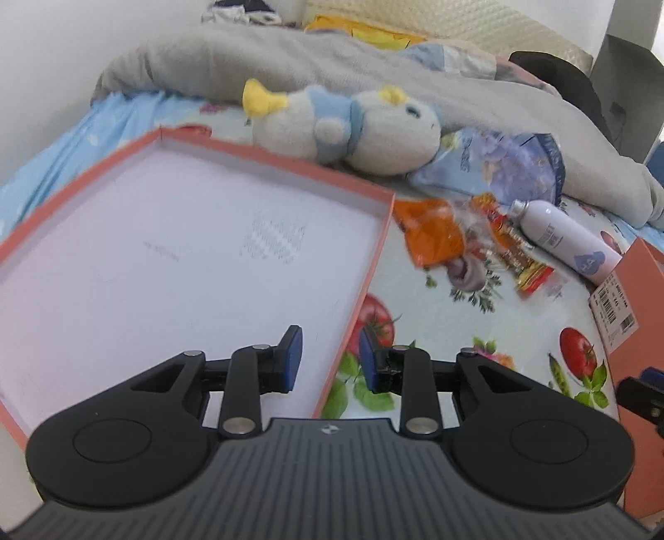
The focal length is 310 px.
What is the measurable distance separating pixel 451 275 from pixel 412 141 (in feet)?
0.501

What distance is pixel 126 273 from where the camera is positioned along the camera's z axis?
0.703 ft

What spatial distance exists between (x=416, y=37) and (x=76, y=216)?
1.736 m

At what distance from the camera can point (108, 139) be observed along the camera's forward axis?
1.122 feet

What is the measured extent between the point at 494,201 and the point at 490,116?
211mm

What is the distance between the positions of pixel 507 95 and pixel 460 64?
205 millimetres

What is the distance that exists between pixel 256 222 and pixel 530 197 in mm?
357

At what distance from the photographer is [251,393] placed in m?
0.072

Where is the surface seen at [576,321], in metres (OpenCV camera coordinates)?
(0.288, 0.072, 0.277)

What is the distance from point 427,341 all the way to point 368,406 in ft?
0.249

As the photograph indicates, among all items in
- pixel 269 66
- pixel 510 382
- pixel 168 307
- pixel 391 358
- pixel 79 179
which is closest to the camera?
pixel 510 382

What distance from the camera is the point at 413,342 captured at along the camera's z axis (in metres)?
0.227

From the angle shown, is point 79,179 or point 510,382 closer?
point 510,382

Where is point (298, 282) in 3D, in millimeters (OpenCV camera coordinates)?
(-26, 18, 245)

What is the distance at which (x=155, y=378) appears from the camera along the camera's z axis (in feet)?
0.248

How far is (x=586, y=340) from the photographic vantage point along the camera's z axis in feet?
0.848

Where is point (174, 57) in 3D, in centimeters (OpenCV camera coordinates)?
(-29.2, -37.4, 42.9)

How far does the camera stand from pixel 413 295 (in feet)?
0.858

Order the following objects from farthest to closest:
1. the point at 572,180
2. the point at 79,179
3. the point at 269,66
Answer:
the point at 572,180 > the point at 269,66 > the point at 79,179

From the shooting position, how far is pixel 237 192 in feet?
1.015

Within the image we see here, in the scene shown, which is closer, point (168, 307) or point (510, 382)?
point (510, 382)

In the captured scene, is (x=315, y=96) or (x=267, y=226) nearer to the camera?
(x=267, y=226)

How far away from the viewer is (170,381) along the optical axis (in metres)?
0.081
